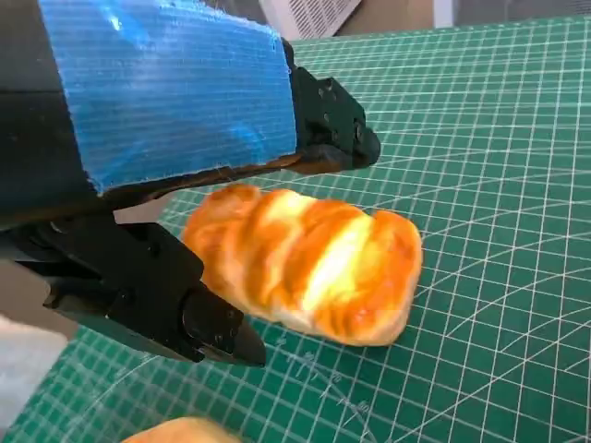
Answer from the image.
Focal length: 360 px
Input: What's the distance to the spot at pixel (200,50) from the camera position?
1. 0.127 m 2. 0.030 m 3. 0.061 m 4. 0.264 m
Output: 3
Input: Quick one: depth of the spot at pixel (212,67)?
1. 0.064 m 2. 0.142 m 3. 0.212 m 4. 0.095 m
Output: 1
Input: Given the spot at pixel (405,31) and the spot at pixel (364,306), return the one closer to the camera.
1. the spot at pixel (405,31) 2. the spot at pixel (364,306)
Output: 2
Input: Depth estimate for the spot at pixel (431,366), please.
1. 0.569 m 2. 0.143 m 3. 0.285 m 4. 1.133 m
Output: 2
